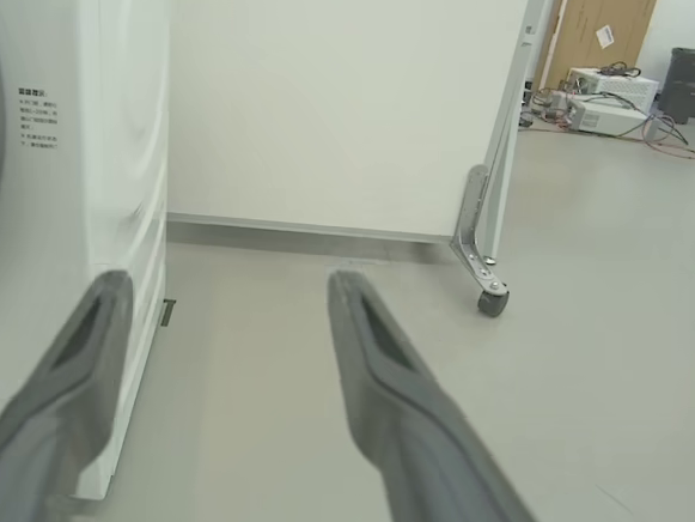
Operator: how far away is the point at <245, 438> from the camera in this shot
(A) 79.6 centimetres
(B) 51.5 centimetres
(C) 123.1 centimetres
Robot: A
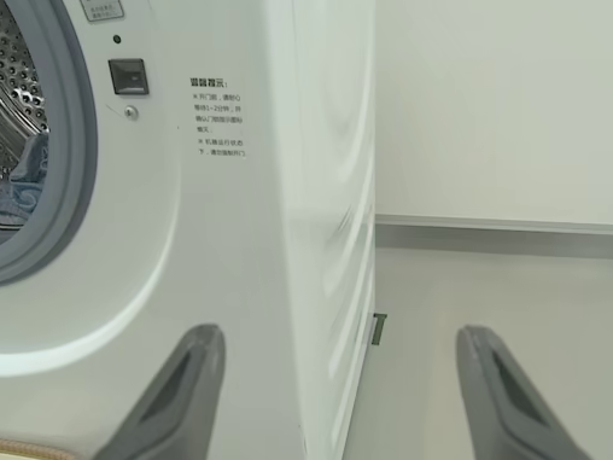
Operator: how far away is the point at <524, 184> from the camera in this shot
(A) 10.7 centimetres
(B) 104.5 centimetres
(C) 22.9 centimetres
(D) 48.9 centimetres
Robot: B
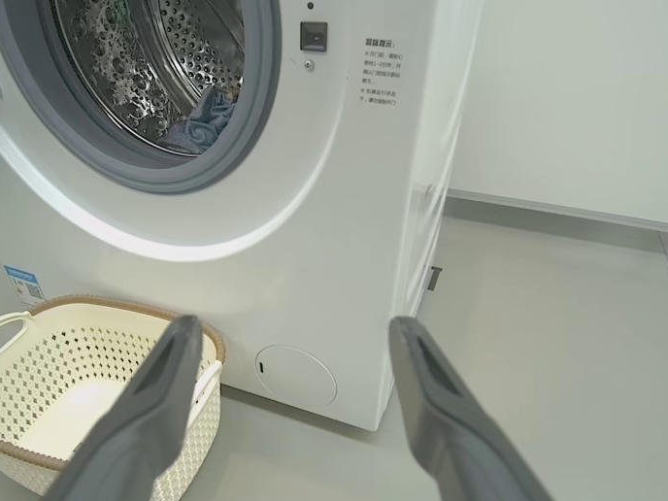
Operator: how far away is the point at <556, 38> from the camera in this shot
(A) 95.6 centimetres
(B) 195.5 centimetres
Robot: A
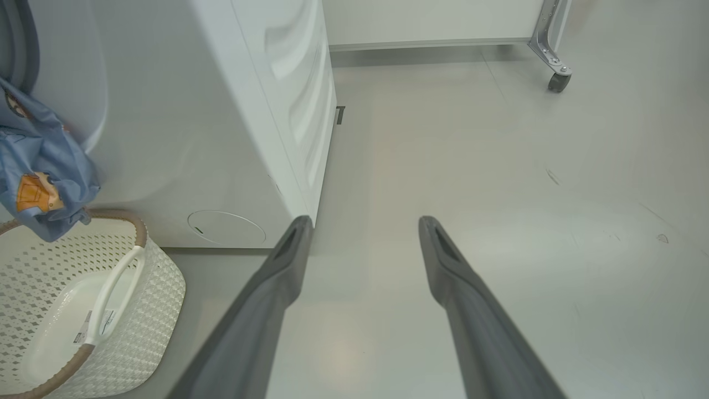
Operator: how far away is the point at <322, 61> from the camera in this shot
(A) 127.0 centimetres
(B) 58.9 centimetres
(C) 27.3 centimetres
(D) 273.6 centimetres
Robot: B
